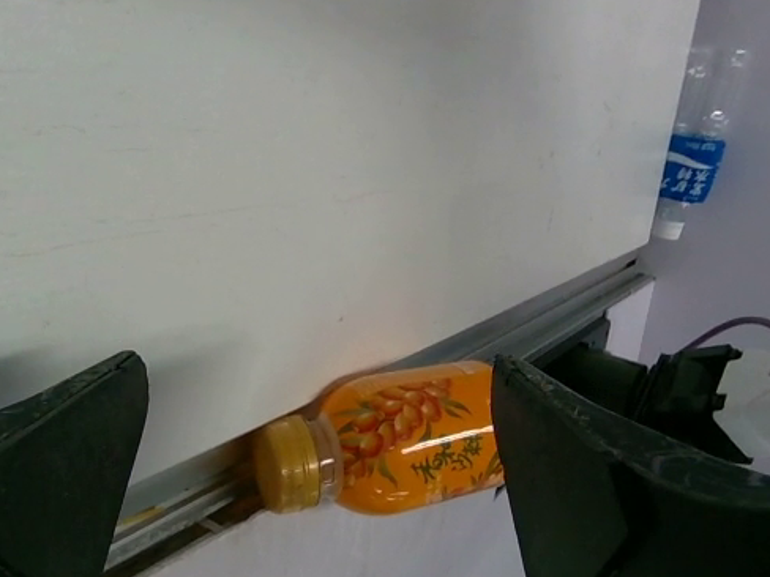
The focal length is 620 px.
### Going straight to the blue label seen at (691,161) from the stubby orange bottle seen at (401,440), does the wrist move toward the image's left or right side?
Right

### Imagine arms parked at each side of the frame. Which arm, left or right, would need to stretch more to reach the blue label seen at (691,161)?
Left

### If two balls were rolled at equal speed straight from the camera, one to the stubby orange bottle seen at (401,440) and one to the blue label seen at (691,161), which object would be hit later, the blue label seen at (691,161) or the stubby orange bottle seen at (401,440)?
The blue label

